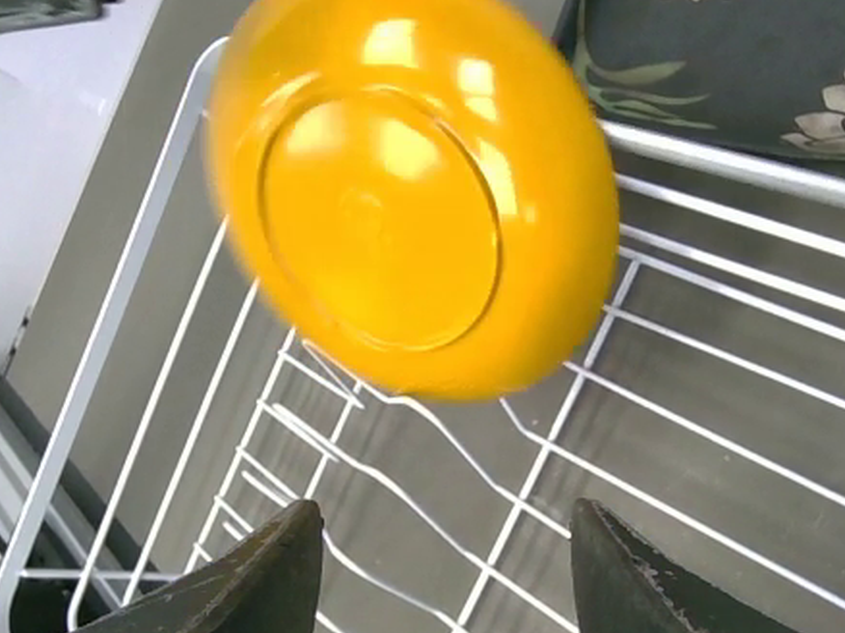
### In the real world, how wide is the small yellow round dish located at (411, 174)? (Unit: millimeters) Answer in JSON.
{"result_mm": 144}

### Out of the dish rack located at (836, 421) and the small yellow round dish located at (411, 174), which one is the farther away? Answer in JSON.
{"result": "dish rack"}

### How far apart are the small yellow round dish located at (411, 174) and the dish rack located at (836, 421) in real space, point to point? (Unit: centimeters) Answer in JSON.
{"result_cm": 17.5}

